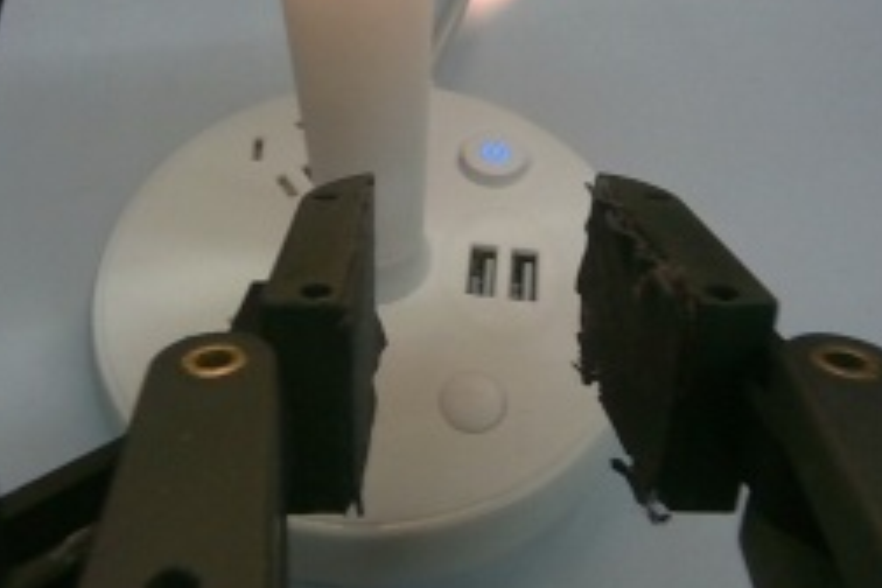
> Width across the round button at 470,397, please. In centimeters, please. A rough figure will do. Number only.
1
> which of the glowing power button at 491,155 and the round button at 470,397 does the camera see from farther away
glowing power button
